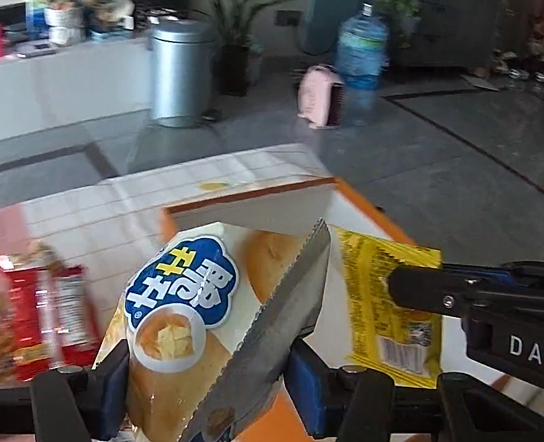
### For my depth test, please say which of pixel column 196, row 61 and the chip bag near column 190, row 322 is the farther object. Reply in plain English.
Of the pair pixel column 196, row 61 and the chip bag near column 190, row 322, the one farther out is pixel column 196, row 61.

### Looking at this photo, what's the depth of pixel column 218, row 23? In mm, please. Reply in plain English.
The distance between the lens and pixel column 218, row 23 is 2036 millimeters.

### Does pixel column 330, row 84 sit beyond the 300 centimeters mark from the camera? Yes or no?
No.

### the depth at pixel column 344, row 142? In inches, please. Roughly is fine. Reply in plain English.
The distance between the lens and pixel column 344, row 142 is 75 inches.

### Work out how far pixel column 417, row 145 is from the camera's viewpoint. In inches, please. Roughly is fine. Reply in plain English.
The distance between the lens and pixel column 417, row 145 is 79 inches.

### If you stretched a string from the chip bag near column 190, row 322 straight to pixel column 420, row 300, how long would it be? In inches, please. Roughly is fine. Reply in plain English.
Measured in 3D, the distance from the chip bag near column 190, row 322 to pixel column 420, row 300 is 4 inches.

